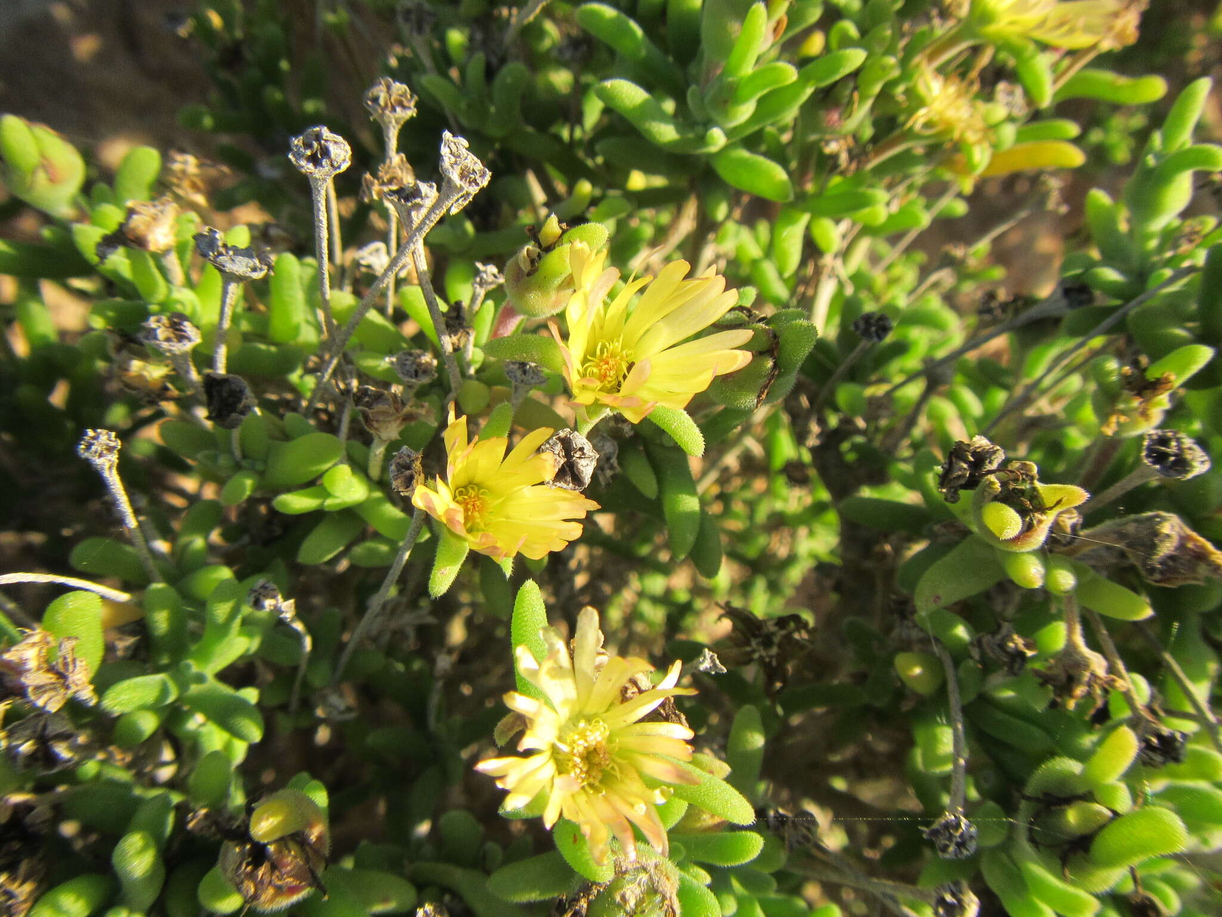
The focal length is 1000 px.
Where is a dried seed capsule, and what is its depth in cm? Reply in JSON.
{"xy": [461, 170], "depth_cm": 9.4}
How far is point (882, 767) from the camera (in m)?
0.14
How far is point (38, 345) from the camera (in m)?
0.13
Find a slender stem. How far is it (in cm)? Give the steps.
Pixel: (376, 290)
Opposite edges: (306, 412), (447, 185)
Span in the image = √((447 - 306)² + (412 - 185)²) = 267 px
True span ≈ 2.6 cm
Distance from the camera = focal length × true span / span in the image = 1000 × 2.6 / 267 = 9.7 cm
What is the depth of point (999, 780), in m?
0.12
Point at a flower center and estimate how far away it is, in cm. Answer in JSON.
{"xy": [584, 752], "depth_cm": 9.7}
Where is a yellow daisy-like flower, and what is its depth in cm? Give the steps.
Pixel: (593, 741)
Opposite edges: (551, 628), (629, 858)
Span in the image = √((629 - 551)² + (858 - 628)²) = 243 px
True span ≈ 2.2 cm
Distance from the camera = focal length × true span / span in the image = 1000 × 2.2 / 243 = 9.1 cm
